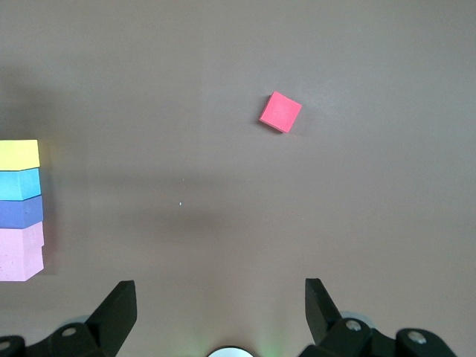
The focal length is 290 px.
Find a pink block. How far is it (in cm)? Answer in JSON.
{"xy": [281, 111], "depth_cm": 55.5}
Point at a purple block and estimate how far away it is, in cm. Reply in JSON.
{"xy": [18, 215], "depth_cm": 59.1}
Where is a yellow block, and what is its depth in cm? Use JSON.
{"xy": [18, 154], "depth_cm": 58.2}
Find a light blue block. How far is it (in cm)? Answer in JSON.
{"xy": [18, 185], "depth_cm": 58.2}
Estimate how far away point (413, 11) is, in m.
0.574
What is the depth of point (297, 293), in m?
0.679
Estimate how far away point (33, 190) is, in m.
0.624
